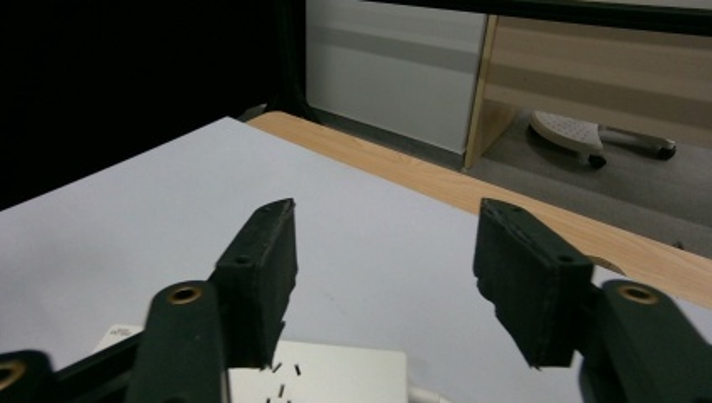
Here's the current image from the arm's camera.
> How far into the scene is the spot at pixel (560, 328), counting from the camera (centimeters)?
7.2cm
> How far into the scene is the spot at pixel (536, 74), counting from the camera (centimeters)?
123.9cm
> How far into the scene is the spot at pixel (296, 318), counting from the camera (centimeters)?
29.1cm
